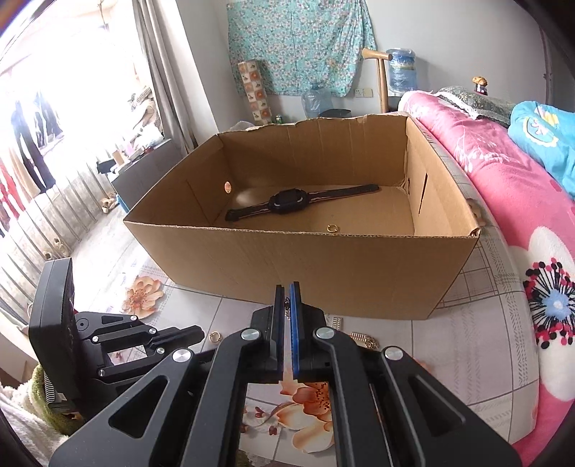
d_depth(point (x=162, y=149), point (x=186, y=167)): 43.1 in
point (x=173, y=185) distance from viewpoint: 10.1 in
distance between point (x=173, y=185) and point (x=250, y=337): 9.7 in
